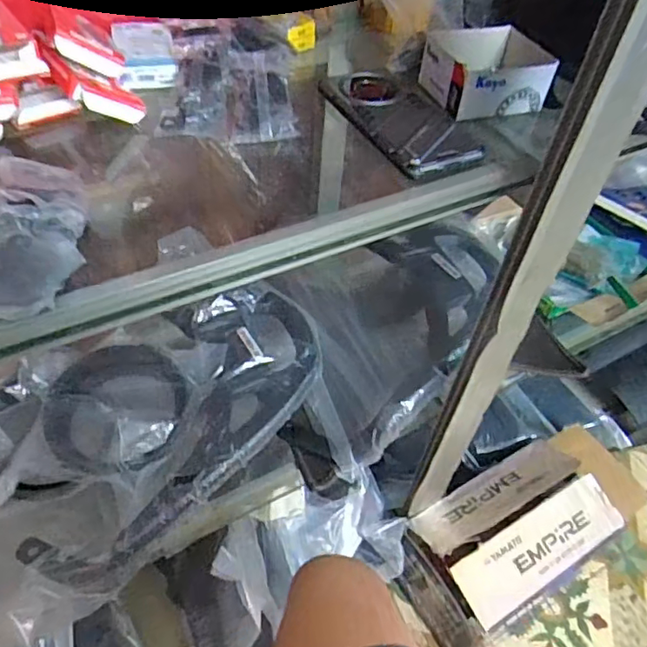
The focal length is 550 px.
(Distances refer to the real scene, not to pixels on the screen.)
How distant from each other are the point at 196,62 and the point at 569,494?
84.1 centimetres

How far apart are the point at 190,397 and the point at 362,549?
484 mm

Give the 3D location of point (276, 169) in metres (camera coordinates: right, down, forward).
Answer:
(-0.070, -0.229, 0.820)

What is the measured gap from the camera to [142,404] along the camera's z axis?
2.136ft

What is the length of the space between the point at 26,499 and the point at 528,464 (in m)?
0.76

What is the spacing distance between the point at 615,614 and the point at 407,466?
45.7 cm

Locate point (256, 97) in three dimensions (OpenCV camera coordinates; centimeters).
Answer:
(-5.7, -19.3, 47.2)

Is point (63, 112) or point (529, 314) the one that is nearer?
point (63, 112)

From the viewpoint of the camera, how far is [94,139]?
48.9 centimetres

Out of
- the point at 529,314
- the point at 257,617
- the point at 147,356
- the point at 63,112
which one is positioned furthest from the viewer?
the point at 257,617

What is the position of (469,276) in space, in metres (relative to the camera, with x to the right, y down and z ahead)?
(0.199, -0.064, 0.755)

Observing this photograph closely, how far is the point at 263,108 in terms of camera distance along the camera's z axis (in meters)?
0.47

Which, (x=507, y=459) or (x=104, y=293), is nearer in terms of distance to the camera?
(x=104, y=293)

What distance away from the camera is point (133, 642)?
0.82 meters

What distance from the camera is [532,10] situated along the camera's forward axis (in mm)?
561

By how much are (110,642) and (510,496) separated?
0.66 m

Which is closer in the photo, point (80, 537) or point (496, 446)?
point (80, 537)

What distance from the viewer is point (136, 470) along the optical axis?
575mm

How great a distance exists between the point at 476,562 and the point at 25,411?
0.66 meters

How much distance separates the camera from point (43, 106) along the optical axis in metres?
0.46

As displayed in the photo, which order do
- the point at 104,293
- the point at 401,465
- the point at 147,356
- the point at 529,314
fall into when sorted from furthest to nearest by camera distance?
the point at 401,465
the point at 147,356
the point at 529,314
the point at 104,293

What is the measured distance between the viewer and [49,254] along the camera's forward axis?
0.34 meters

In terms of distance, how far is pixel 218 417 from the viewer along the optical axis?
608 mm
